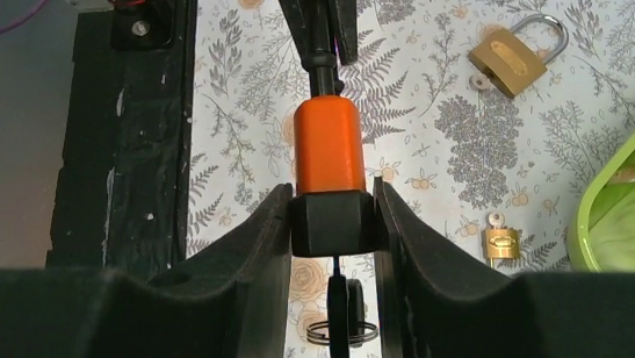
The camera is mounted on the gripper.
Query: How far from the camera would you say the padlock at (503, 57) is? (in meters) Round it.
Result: 0.48 meters.
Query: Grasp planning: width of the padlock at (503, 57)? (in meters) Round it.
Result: 0.06 meters.
